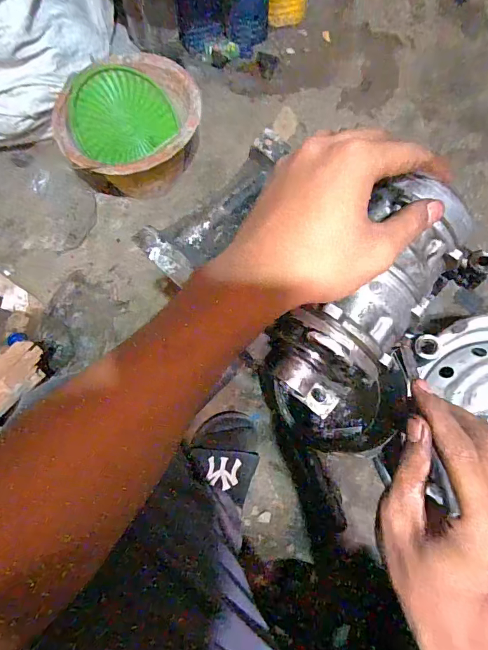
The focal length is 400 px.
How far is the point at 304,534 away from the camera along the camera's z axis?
2.208 ft

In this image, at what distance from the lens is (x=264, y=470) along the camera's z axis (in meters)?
0.69

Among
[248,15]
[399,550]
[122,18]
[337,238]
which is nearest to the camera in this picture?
[337,238]

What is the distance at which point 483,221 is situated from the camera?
2.756ft

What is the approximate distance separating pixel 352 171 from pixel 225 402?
1.839 ft

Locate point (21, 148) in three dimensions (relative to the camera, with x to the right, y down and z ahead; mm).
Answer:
(-474, -377, 860)

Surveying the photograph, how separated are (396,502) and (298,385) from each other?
9.1 cm

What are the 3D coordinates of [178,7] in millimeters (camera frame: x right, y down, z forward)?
(-141, -689, 873)

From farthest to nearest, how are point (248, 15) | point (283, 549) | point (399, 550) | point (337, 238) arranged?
point (248, 15)
point (283, 549)
point (399, 550)
point (337, 238)

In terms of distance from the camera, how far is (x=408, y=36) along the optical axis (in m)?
0.97

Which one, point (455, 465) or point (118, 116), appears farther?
point (118, 116)

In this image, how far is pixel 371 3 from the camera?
98.3 cm

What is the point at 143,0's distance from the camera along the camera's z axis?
832mm

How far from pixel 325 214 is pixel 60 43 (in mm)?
771

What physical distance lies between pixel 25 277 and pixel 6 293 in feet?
0.16

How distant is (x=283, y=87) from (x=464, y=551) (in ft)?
3.33

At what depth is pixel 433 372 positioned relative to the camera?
64.5 centimetres

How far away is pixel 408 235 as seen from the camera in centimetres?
23.5

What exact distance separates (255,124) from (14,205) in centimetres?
55.5

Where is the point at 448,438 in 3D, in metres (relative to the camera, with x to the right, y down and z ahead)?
(0.118, 0.066, 0.231)

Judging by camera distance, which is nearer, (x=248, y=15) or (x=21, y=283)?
(x=21, y=283)

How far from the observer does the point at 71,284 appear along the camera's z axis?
782 mm

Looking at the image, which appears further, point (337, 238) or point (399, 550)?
point (399, 550)
